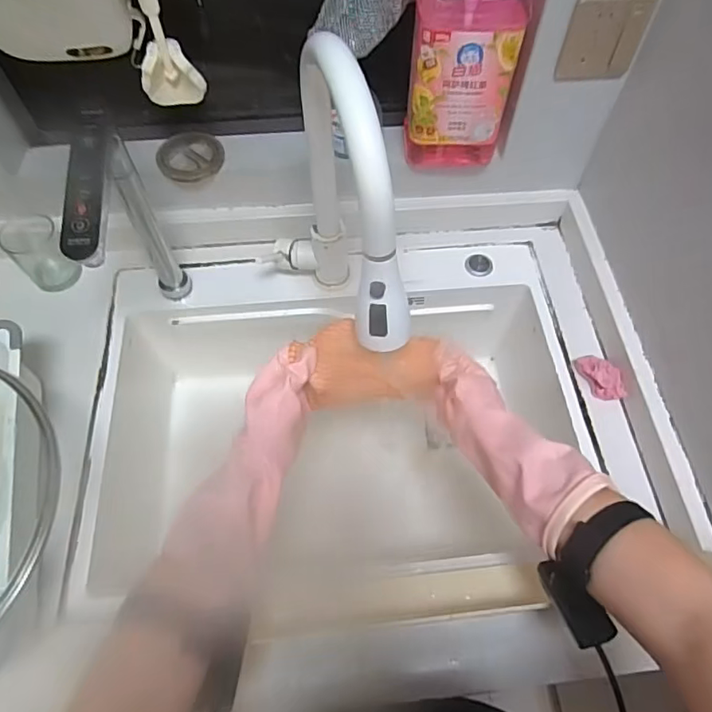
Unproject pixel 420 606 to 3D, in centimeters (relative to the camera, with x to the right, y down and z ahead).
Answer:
(6.7, 25.8, 54.4)

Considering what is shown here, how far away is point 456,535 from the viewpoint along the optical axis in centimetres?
77.8

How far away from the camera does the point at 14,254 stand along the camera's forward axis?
2.354 feet

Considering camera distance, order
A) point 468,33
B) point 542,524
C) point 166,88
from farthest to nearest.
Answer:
point 166,88
point 468,33
point 542,524

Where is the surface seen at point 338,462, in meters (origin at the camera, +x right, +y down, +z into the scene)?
(-0.024, 0.161, 0.800)

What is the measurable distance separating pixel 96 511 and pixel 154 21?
0.528m

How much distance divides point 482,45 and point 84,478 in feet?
2.118

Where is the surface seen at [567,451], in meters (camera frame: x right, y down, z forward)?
(0.186, 0.084, 0.454)

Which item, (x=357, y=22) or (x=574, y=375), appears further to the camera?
(x=574, y=375)

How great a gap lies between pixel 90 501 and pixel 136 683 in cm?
35.6

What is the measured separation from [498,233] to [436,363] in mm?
326

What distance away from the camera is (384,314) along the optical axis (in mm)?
456

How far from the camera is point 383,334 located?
1.538 ft

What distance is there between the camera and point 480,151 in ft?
2.255

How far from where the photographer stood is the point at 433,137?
642 mm

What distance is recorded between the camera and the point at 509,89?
599 millimetres

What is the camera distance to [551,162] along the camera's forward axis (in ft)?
2.482

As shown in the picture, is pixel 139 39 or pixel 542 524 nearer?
pixel 542 524

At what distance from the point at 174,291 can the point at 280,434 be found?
36.5cm

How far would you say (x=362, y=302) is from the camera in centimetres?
45.8

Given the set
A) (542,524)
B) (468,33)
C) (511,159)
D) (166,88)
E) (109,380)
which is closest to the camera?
(542,524)

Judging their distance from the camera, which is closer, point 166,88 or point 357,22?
point 357,22

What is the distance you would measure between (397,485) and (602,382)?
0.332 meters
